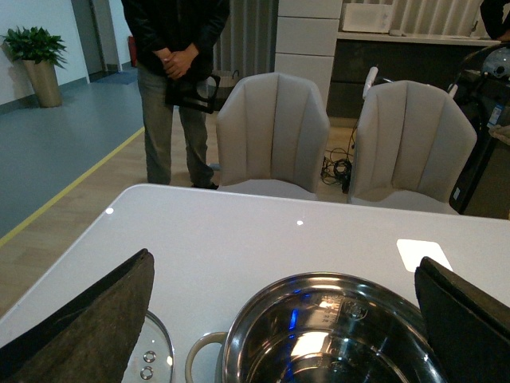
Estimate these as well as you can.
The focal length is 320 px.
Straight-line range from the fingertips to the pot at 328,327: 33.2cm.
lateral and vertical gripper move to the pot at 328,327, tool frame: Right: 8.3cm, then down: 26.6cm.
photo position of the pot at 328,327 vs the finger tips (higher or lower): Lower.
